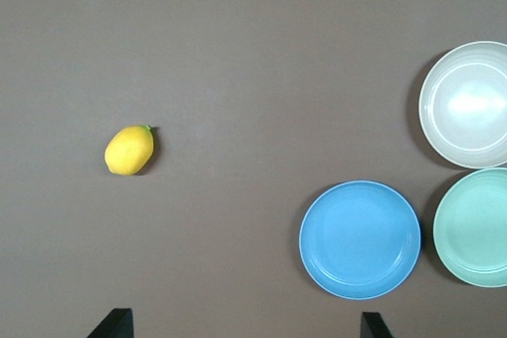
Two boxes are each made to snugly fit one item, the mint green plate at pixel (495, 217) or the lemon. Which box is made for the mint green plate at pixel (495, 217), the smaller box or the bigger box?
[A] the smaller box
[B] the bigger box
-> B
Suppose the robot wants the lemon dead centre in its view. Should it rotate the camera left or right?
[A] right
[B] left
-> B
If a pan meant to centre the lemon went the right way but far too far, which edge of the view would the lemon drift toward, right or left?
[A] left
[B] right
-> B
If you resized a life-size image of the lemon to match the actual dimensions of the mint green plate at pixel (495, 217), would you be enlarging it?
[A] yes
[B] no
-> A
